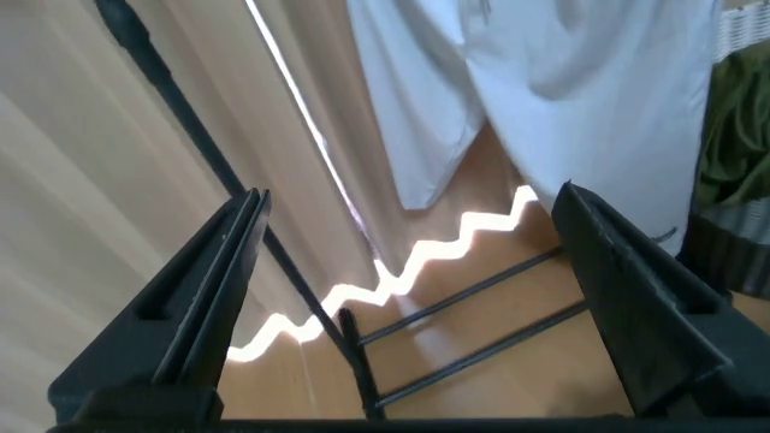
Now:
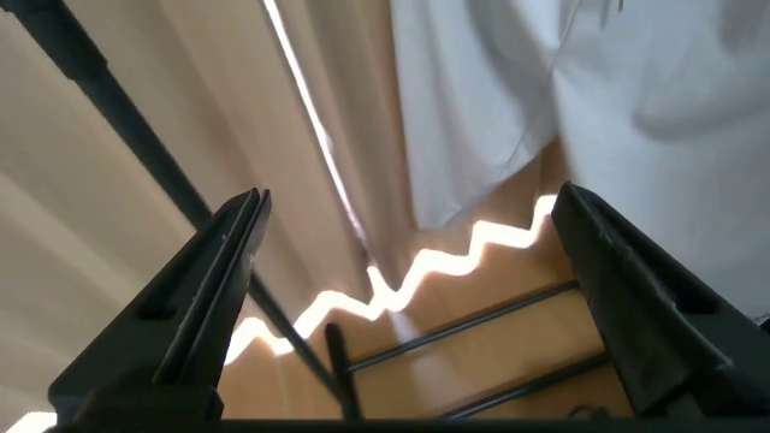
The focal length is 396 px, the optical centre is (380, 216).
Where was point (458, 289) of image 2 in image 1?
[454, 272]
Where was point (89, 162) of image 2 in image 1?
[152, 169]
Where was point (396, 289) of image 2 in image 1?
[398, 275]
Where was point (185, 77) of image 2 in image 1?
[218, 100]
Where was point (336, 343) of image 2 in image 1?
[349, 325]
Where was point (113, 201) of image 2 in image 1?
[168, 200]
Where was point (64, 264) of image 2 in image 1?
[131, 255]
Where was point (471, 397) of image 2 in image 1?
[468, 357]
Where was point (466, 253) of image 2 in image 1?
[456, 238]
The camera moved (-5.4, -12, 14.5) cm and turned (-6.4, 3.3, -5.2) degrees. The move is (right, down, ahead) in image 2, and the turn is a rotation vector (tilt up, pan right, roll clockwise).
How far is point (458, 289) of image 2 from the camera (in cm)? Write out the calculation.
In image 1: (454, 272)
Lens distortion: small
Without the rotation = (454, 272) rotated by (6.4, -3.3, 5.2) degrees = (427, 232)
Parallax in y = 232 - 289 = -57 px
Pixels from centre = 232 - 216 = 16 px
Depth = (focal length · move down - pixels from centre · move ahead) / parallax = (396 · (-12) - 16 · 14.5) / (-57) = (-4752 - 232) / (-57) = -4984 / (-57) = 87.4 cm
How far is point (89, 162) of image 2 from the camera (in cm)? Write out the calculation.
In image 1: (152, 169)
Lens distortion: small
Without the rotation = (152, 169) rotated by (6.4, -3.3, 5.2) degrees = (122, 98)
Parallax in y = 98 - 162 = -64 px
Pixels from centre = 98 - 216 = -118 px
Depth = (focal length · move down - pixels from centre · move ahead) / parallax = (396 · (-12) - (-118) · 14.5) / (-64) = (-4752 - (-1711)) / (-64) = -3041 / (-64) = 47.5 cm
